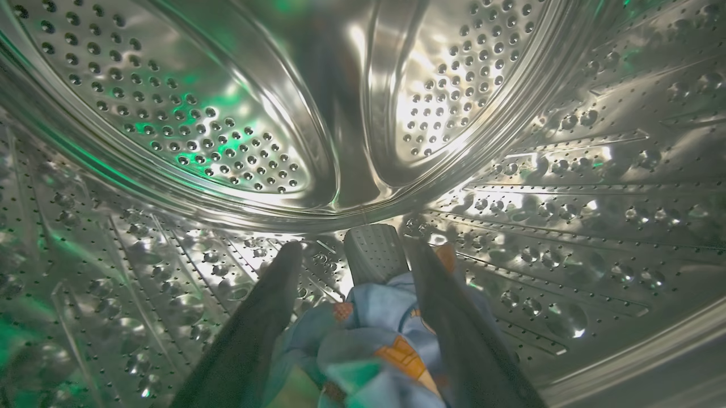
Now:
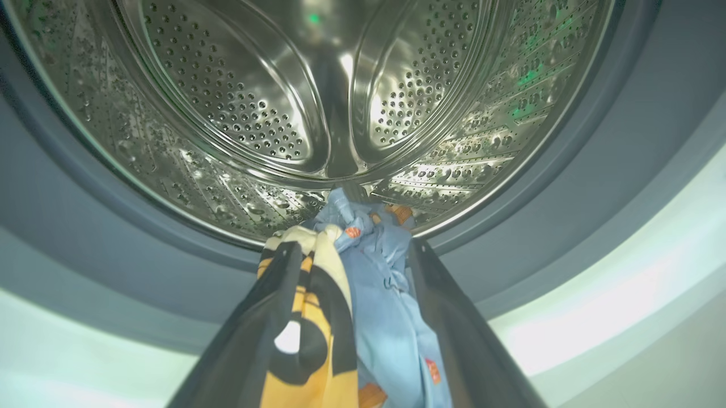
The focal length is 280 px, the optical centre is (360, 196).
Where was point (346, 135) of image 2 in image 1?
[361, 148]
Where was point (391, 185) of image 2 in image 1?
[433, 220]
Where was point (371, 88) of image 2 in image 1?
[397, 77]
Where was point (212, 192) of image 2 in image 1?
[164, 276]
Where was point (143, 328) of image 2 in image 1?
out of view
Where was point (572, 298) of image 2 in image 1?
out of view
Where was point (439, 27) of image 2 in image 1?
out of view
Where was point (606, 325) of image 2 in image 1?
out of view
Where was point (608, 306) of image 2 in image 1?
out of view
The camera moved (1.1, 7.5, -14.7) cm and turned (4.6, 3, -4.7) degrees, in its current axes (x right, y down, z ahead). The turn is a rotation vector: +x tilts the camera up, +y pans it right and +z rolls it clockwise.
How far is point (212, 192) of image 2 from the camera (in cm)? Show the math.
In image 1: (164, 276)
Lens distortion: small
Without the rotation = (164, 276) rotated by (-4.6, -3, 4.7) degrees = (129, 286)
Parallax in y = 286 − 192 = 94 px
Pixels from centre = 286 − 196 = 90 px
Depth = (focal length × move down − pixels from centre × move ahead) ÷ parallax = (280 × 7.5 − 90 × (-14.7)) ÷ 94 = (2100 − (-1323)) ÷ 94 = 3423 ÷ 94 = 36.4 cm
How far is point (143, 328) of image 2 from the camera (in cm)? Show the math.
In image 1: out of view, so can't triangulate
Depth by eye ≈ 11.8 cm
